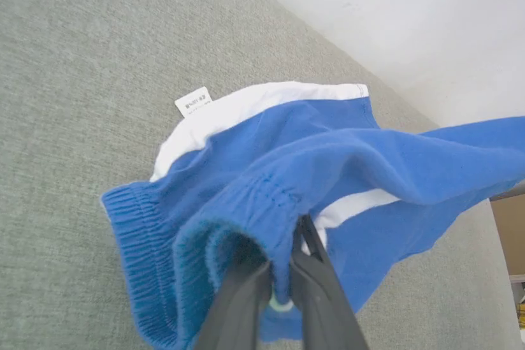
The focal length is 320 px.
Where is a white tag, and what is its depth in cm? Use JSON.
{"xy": [195, 100], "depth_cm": 19.9}
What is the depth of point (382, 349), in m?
0.238
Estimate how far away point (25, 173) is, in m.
0.132
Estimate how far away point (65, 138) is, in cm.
14.7
